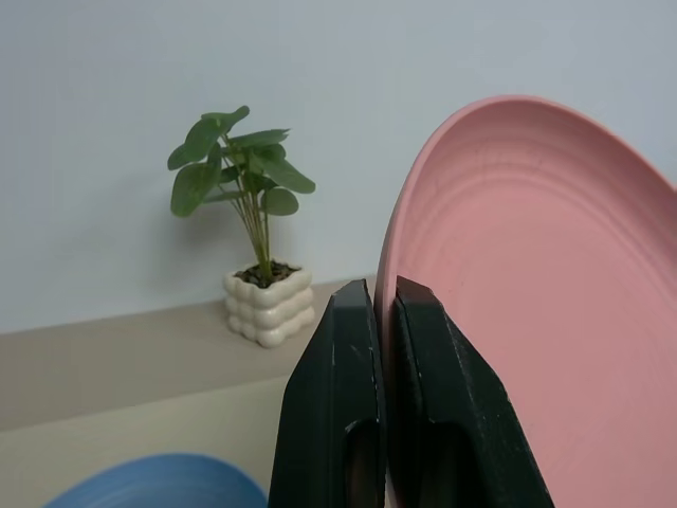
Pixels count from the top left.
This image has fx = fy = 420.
Is point <580, 370> more in the foreground than point <336, 356>? Reply YES or NO.
NO.
depth from camera for point <562, 403>
13.4 centimeters or so.
What is the depth separation between point <464, 255> and point <286, 191>, the farther of the two?
by 35.3 centimeters
Checking: how far is point <562, 403> from point <628, 191>?
Close to 10.7 centimeters.
Find the depth of point <641, 202>.
That's 18.4 centimeters.
